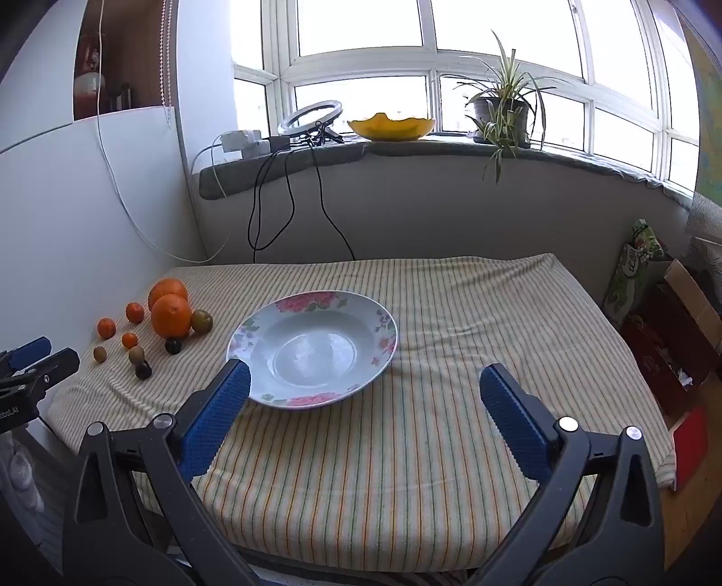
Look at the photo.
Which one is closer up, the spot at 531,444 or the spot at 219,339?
spot at 531,444
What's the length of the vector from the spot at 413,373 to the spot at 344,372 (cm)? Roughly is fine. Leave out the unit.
7
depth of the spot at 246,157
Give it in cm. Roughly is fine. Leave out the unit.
59
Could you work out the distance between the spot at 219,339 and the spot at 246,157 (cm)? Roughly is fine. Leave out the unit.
48
